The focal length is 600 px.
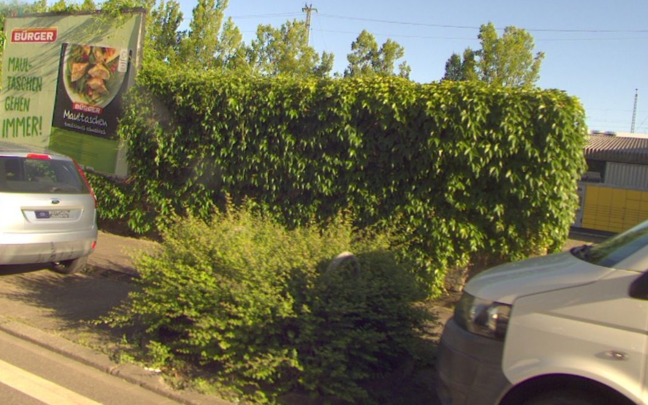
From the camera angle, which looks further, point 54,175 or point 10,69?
point 10,69

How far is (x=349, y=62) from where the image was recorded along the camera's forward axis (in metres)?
28.1

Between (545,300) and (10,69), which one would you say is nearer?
(545,300)

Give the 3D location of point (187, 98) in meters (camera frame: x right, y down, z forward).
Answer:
(-2.01, -1.48, 8.72)

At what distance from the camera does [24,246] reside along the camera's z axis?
5.82 m

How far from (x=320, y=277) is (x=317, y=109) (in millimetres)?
3492

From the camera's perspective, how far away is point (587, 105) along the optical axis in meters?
6.88

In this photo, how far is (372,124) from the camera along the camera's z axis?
755cm

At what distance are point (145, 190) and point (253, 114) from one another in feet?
7.51

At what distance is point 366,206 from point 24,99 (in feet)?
23.3

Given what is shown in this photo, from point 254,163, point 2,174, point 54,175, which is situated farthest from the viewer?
point 254,163

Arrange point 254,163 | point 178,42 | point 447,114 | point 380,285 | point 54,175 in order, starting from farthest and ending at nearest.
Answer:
1. point 178,42
2. point 254,163
3. point 447,114
4. point 54,175
5. point 380,285

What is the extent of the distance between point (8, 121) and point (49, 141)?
1.26 meters

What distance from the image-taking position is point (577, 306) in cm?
314

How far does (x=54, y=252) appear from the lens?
20.0ft

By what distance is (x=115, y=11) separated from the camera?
9.50 m

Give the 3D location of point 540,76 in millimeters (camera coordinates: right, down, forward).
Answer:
(8465, -4797, 24420)

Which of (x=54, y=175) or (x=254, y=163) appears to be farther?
(x=254, y=163)

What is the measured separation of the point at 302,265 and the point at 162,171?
5.07 m

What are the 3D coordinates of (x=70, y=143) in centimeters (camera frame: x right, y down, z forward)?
(-442, -99, 1020)

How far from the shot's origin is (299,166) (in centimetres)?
794

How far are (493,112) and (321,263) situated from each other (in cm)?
322

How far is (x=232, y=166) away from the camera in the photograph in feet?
27.5
